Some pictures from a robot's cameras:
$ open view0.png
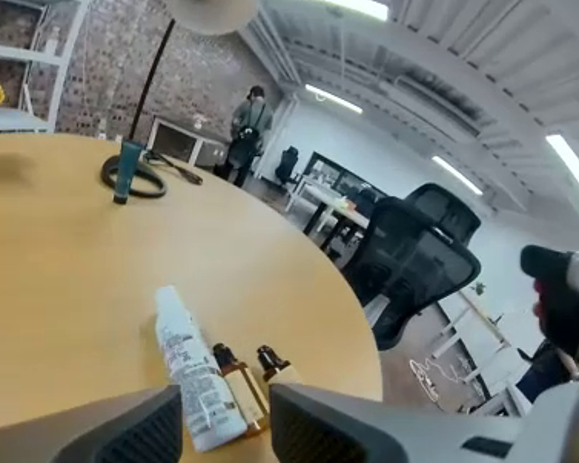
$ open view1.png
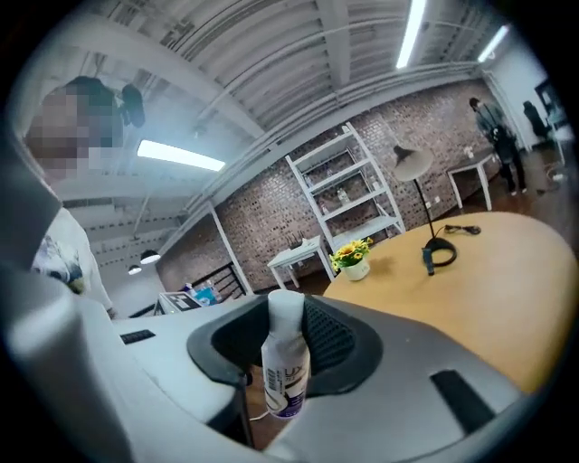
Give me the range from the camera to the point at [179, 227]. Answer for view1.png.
151.0 inches
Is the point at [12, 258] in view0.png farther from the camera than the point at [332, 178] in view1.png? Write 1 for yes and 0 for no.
0
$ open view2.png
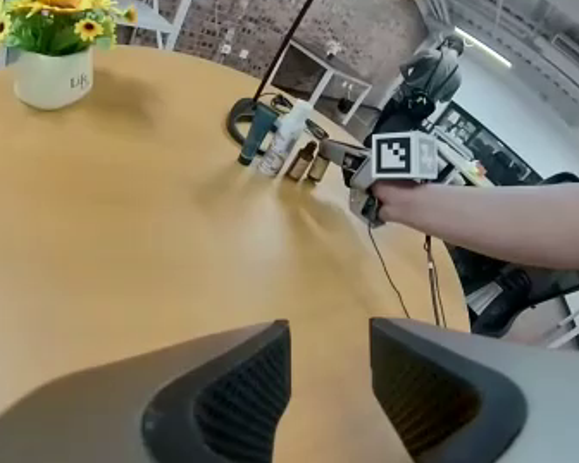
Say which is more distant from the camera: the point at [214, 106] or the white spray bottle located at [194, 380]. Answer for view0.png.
The point at [214, 106]
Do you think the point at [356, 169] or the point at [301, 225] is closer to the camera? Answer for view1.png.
The point at [356, 169]
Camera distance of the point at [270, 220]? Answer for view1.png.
108.6 inches
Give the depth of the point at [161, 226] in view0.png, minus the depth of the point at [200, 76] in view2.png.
-9.6 inches
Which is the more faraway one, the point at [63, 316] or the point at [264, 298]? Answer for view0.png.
The point at [264, 298]
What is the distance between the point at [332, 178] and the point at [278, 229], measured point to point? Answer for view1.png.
57.6 inches
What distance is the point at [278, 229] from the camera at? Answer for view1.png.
107.5 inches
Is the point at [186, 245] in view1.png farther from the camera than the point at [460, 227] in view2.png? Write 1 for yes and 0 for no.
1
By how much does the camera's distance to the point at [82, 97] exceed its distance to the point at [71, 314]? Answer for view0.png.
53.8 inches
